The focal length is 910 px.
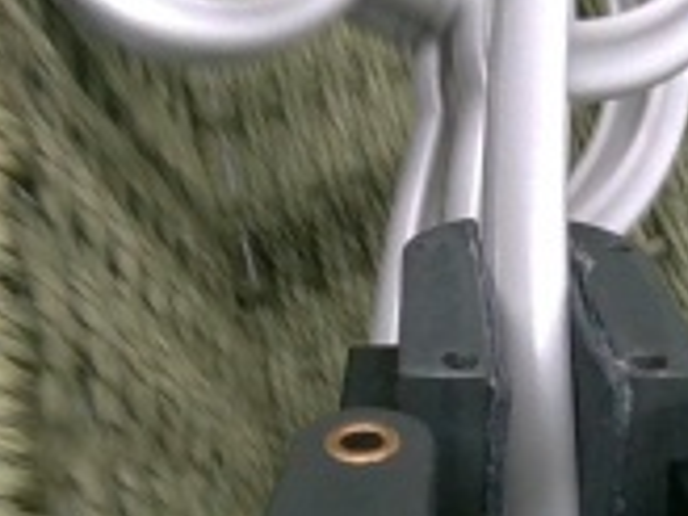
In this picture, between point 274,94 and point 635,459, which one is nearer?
point 635,459

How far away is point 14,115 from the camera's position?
0.415ft

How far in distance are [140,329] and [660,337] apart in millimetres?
95

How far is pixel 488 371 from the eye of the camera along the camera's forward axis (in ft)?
0.261

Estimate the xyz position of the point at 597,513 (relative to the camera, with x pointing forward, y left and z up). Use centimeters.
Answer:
(8.1, -2.3, -2.3)

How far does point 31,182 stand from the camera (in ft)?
0.416

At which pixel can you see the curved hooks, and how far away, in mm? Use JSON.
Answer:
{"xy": [148, 2], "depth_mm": 159}

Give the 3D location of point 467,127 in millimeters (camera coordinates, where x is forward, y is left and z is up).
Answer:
(193, -27, 28)

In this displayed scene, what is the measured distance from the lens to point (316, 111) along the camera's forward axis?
0.247 metres

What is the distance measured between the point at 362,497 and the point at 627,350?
0.028 m

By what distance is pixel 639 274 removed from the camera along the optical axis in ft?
0.304

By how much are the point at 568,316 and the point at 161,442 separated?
0.264 ft

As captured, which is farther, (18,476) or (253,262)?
(253,262)

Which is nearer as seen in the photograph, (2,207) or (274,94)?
(2,207)

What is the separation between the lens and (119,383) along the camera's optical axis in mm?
139

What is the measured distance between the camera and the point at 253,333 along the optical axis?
0.739ft

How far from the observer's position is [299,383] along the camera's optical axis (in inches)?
8.60

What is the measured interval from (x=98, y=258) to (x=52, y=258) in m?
0.017
